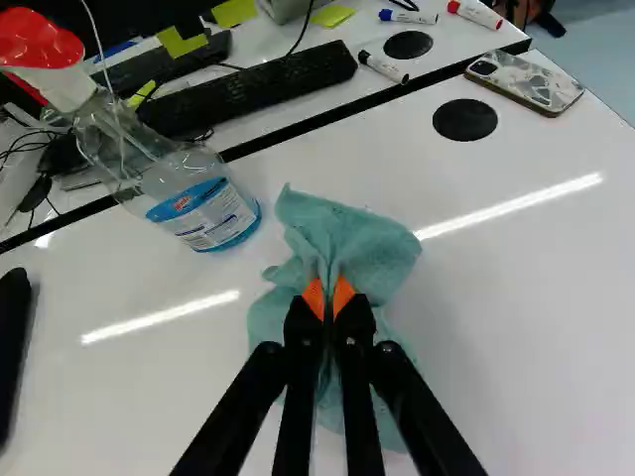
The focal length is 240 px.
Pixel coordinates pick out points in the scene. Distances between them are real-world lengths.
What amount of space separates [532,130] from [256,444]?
52.9 centimetres

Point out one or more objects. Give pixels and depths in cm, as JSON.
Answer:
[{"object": "phone", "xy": [530, 81], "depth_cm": 35.2}]

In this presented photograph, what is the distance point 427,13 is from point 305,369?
66.7 cm

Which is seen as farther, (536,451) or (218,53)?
(218,53)

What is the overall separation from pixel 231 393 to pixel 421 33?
2.099ft

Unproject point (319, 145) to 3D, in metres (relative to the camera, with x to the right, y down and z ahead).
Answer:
(-0.011, -0.171, 0.395)

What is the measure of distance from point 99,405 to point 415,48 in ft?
2.453

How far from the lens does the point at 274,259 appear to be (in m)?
0.325

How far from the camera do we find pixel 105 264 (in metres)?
0.374

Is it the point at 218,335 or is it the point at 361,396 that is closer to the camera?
the point at 361,396

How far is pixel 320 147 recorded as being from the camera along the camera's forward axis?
15.48 inches

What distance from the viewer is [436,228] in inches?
11.85

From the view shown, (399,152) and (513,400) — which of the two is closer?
(513,400)

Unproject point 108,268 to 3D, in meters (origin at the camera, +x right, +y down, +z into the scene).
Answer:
(-0.346, 0.033, 0.370)

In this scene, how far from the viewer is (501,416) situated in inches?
8.45

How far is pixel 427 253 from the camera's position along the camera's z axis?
0.951 feet

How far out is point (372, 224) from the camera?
0.166 m

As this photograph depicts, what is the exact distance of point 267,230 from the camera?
346 mm
